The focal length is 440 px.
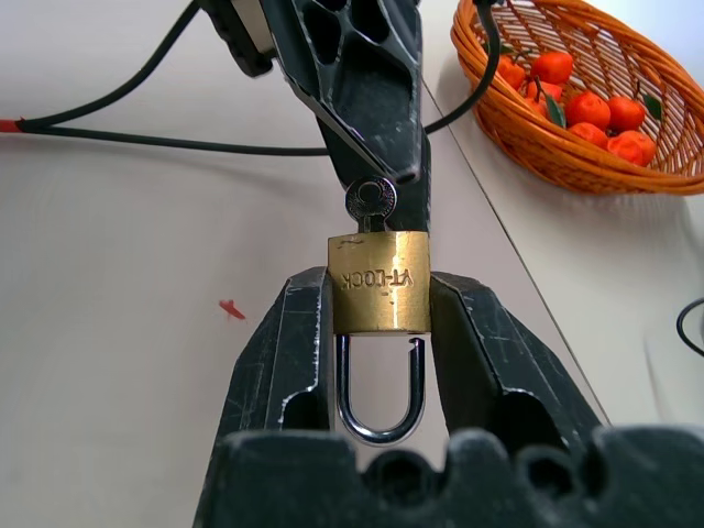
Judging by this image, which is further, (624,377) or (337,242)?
(624,377)

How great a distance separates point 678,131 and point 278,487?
0.539m

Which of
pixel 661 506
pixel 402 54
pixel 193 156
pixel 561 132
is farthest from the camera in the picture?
pixel 561 132

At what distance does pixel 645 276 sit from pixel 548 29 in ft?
0.962

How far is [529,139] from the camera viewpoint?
342 millimetres

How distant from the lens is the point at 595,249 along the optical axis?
0.368 meters

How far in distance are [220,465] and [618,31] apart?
58.3 cm

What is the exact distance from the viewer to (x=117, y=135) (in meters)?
0.260

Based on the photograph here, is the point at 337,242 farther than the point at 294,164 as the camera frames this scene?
No

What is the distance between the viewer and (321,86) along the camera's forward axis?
8.4cm

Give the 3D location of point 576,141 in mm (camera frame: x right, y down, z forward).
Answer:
(166, -88, 312)

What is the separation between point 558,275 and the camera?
1.102 ft

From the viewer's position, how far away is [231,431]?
0.208ft

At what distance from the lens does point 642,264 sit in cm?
37.8

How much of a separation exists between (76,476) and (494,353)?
7.14 inches

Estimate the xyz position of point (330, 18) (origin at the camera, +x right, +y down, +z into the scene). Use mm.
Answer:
(-3, -47, 82)

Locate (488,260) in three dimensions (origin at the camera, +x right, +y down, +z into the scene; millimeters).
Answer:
(104, -2, 320)

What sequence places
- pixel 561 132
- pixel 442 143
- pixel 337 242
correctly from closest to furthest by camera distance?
pixel 337 242, pixel 561 132, pixel 442 143

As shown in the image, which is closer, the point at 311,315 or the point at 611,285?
the point at 311,315

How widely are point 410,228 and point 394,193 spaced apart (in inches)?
0.43

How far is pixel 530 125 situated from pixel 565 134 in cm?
2.5

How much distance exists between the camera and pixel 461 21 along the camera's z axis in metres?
0.378

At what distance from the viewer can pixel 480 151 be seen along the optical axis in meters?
0.388
